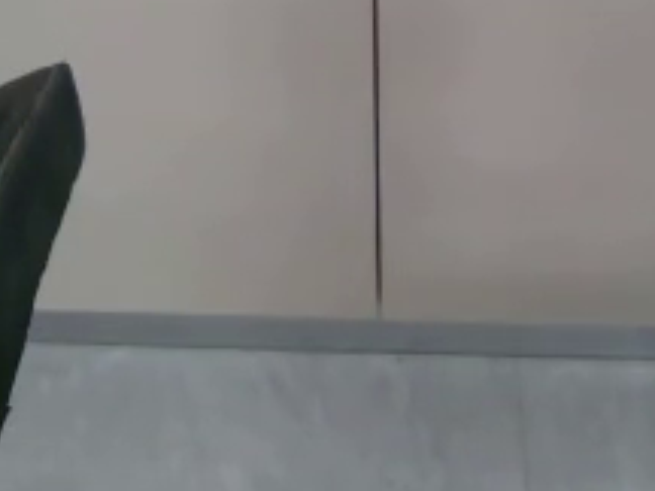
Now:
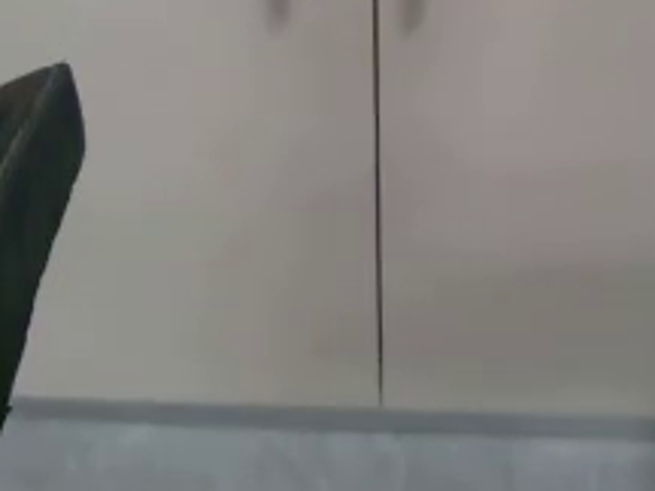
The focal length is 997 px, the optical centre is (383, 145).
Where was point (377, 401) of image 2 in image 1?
[375, 312]
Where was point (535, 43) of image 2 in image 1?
out of view
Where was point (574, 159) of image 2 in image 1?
[597, 8]
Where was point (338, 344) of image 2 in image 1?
[332, 240]
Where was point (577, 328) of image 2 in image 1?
[597, 221]
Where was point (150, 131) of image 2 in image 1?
out of view
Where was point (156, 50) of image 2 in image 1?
out of view
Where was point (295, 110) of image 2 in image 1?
out of view
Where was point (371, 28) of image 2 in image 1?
out of view
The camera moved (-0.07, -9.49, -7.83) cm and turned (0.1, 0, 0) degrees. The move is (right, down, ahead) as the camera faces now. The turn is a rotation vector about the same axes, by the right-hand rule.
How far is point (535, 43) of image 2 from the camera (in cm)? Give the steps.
Match in image 1: out of view, so can't triangulate
Depth by eye ≈ 64.1 cm
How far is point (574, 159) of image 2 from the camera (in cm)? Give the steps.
Match in image 1: (597, 8)
Lens distortion: small
Corrected for the turn = (597, 8) rotated by (-0.1, 0, 0) degrees = (597, 10)
Shift in y = 10 - 159 = -149 px
Pixels from centre = 10 - 145 = -135 px
Depth = (focal length × move down - pixels from centre × move ahead) / shift = (997 × (-9.49) - (-135) × (-7.83)) / (-149) = (-9461.53 - 1057.05) / (-149) = -10518.58 / (-149) = 70.6 cm
